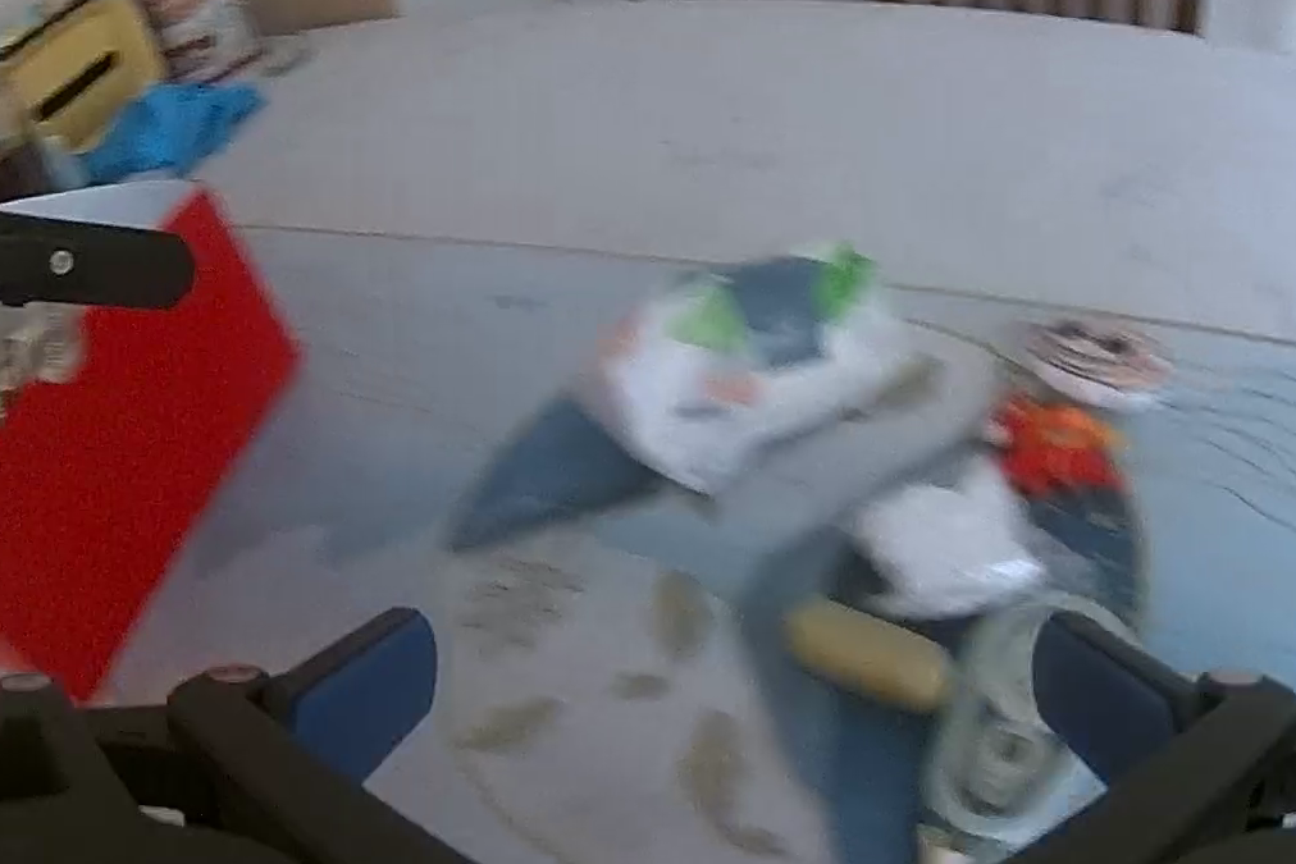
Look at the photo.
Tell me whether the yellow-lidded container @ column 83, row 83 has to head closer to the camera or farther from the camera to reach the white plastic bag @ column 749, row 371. closer
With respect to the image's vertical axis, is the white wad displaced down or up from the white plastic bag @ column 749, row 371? down
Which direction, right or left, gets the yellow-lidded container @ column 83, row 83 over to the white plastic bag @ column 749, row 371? right
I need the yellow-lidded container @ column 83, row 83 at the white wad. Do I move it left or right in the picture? right
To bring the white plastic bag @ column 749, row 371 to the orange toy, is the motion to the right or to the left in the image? right
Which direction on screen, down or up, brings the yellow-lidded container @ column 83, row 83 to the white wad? down
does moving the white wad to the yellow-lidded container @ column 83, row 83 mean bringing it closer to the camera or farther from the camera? farther
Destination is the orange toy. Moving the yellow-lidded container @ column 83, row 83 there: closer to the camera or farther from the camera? closer
